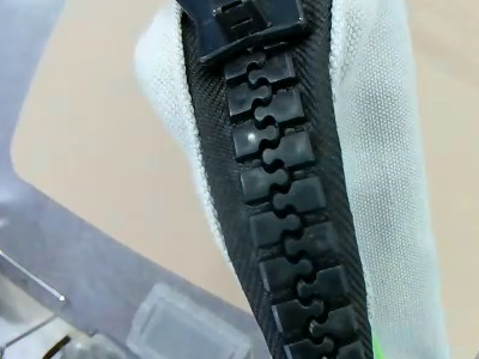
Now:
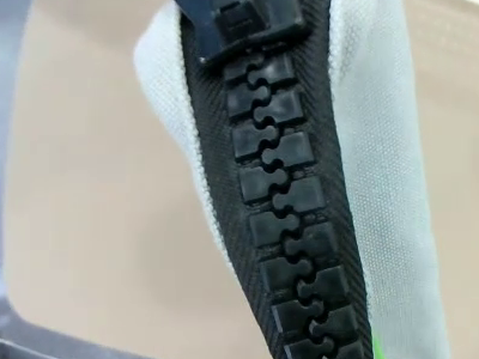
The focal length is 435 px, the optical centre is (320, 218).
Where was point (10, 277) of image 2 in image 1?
[16, 129]
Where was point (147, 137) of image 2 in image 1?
hidden
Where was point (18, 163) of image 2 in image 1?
[63, 27]
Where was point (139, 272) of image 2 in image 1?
[134, 152]
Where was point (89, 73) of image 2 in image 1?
out of view
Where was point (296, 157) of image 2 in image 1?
moved
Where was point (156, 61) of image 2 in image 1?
on the gripper
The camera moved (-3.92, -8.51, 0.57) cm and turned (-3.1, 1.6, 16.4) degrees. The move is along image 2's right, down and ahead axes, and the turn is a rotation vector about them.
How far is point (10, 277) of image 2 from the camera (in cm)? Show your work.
Same point in image 1: (16, 129)
Lens distortion: too large to triangulate
Depth by eye ≈ 39.7 cm
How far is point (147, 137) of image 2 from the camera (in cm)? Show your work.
Same point in image 1: hidden, so can't triangulate
Depth by eye ≈ 37.2 cm
